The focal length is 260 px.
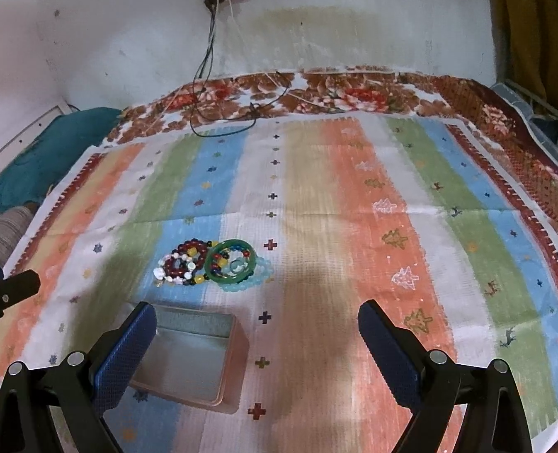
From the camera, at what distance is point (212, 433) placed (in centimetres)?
19.2

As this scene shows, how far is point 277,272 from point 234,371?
155 millimetres

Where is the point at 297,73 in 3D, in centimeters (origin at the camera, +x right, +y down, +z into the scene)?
(7.5, -56.6, 82.5)

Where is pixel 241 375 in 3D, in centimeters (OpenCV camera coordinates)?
(-3.7, 15.8, 23.5)

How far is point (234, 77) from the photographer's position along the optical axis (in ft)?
2.89

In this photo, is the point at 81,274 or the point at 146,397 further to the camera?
the point at 81,274

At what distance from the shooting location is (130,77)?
2.771 feet

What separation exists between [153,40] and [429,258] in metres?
1.16

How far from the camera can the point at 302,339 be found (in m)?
0.27

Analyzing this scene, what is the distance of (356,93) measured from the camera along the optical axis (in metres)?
0.75

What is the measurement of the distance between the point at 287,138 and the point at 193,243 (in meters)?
0.37

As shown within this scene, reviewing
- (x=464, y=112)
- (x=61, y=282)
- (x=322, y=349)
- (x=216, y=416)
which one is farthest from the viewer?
(x=464, y=112)

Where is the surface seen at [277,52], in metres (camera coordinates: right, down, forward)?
(0.005, -0.668, 0.814)

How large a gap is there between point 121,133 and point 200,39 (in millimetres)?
486

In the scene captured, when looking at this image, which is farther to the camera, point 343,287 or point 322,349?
point 343,287

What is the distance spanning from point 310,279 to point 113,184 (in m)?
0.58

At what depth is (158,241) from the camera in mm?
408

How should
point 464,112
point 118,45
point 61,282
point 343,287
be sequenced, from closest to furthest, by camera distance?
point 343,287 → point 61,282 → point 464,112 → point 118,45

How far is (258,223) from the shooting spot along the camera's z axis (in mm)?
409

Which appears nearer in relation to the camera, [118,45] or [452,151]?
[452,151]

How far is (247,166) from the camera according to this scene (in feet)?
1.77

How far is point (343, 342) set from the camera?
0.860 feet

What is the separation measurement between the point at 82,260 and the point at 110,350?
1.482 feet
